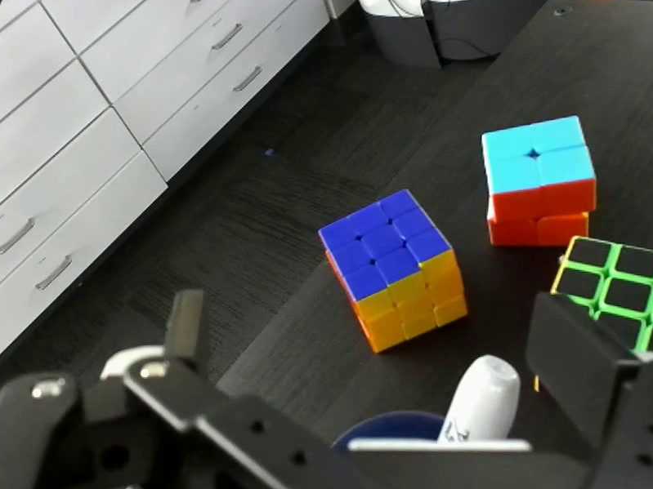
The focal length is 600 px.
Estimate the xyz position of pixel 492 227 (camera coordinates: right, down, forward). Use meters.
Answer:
(0.098, -0.010, 0.374)

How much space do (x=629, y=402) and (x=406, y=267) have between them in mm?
222

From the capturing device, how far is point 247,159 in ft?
6.54

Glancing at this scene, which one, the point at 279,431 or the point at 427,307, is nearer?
the point at 279,431

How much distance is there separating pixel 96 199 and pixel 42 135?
0.25 meters

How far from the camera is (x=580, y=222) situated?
358 millimetres

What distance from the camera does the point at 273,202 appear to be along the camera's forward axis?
1812mm

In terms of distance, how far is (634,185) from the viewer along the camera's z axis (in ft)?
1.28

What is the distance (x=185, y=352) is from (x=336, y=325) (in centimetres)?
26.9

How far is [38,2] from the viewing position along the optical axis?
1359mm

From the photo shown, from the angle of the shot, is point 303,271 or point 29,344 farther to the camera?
point 29,344

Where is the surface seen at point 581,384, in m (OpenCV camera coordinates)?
(0.057, 0.032, 0.142)

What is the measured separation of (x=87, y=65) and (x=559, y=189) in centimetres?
144.7

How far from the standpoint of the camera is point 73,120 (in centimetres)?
152.0

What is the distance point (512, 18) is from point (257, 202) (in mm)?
894

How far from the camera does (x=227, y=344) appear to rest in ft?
4.99

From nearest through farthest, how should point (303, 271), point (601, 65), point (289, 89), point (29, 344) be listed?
point (601, 65) < point (303, 271) < point (29, 344) < point (289, 89)

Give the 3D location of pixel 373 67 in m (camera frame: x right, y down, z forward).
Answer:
(0.154, -0.609, 2.097)

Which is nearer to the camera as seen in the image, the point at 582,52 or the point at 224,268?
the point at 582,52

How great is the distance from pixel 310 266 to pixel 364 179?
327mm

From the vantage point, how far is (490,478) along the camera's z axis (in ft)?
0.30

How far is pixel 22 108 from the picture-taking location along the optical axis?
4.621 feet

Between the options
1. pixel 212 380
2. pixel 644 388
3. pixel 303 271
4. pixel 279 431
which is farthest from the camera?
pixel 303 271
